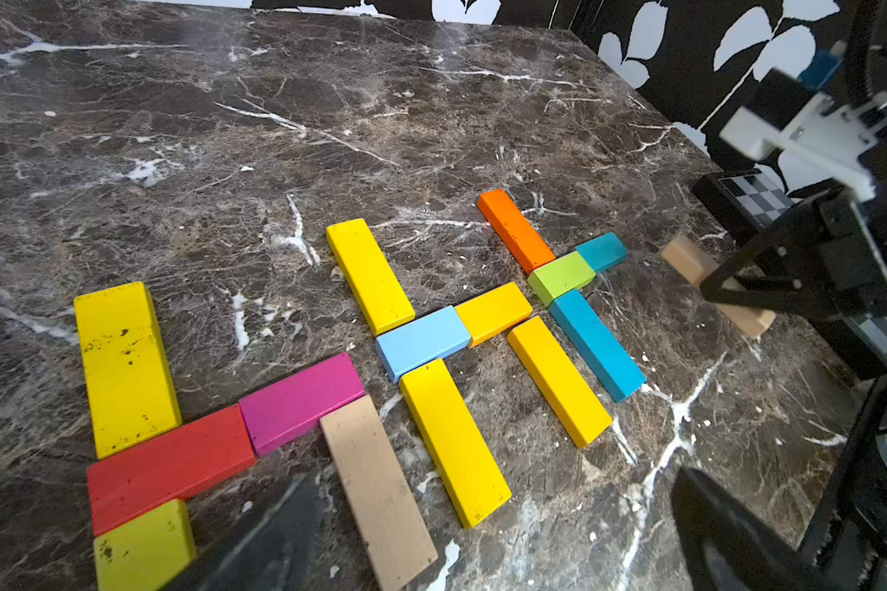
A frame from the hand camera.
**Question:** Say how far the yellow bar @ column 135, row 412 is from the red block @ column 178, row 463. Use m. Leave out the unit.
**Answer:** 0.035

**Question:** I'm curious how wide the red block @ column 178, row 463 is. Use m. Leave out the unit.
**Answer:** 0.030

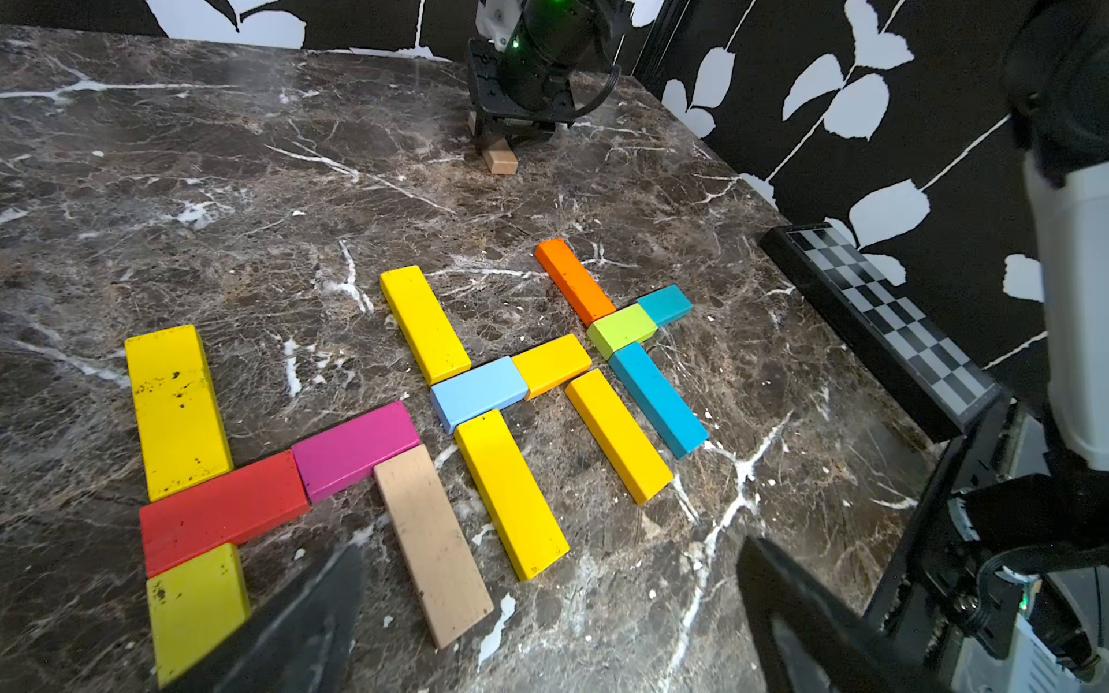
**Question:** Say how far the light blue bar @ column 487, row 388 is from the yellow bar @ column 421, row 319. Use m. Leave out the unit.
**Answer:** 0.067

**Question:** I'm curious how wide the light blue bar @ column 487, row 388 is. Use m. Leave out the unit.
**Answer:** 0.030

